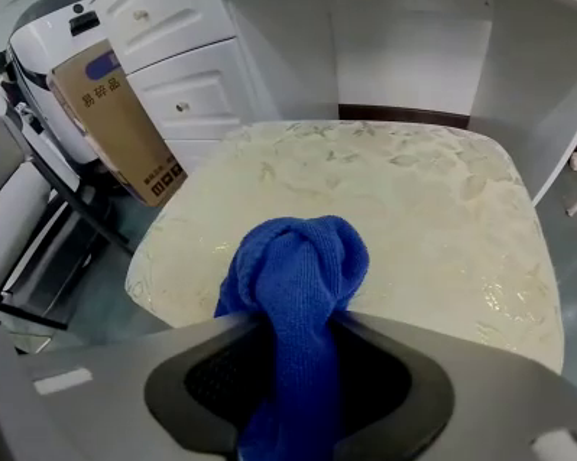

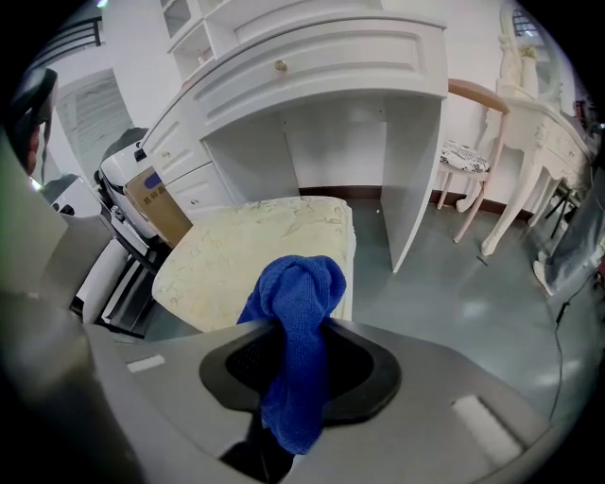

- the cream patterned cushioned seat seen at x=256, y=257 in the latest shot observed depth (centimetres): 16
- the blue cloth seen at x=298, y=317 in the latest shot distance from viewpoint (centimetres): 9
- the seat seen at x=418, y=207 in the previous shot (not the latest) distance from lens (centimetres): 13
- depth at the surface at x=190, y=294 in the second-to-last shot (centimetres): 14
